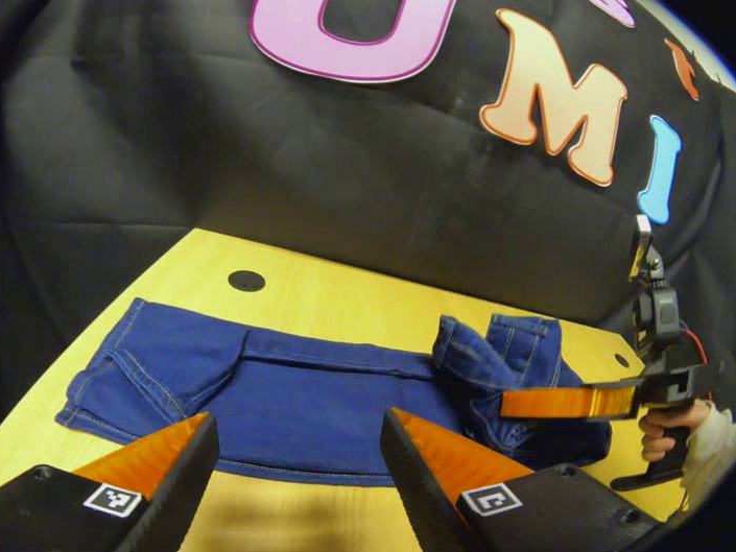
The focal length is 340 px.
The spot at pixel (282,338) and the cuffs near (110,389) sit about 20.6 centimeters from each other.
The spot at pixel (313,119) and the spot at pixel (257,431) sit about 46.0 centimeters from each other.
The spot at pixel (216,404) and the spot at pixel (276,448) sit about 7.8 centimeters from each other.
